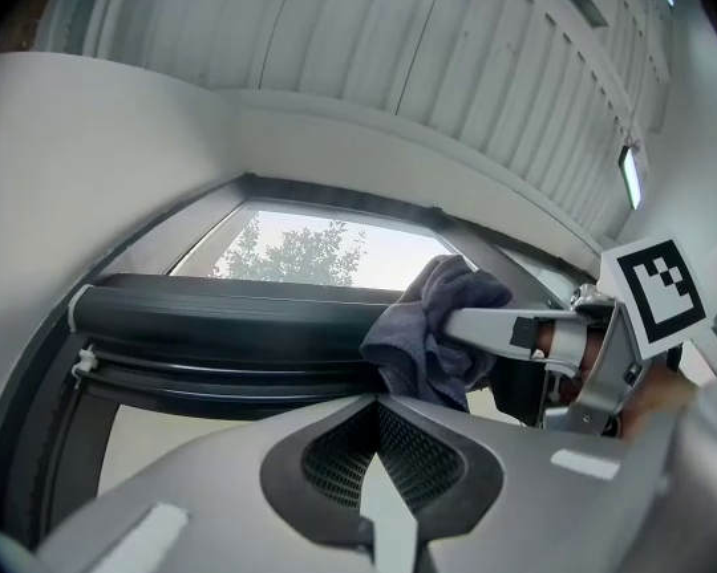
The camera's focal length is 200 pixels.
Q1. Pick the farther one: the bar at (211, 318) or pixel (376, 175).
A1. pixel (376, 175)

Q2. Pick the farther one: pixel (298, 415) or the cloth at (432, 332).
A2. cloth at (432, 332)

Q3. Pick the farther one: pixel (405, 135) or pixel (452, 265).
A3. pixel (405, 135)

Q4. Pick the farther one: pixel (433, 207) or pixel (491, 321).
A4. pixel (433, 207)

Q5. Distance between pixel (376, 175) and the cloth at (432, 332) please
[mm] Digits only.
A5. 946

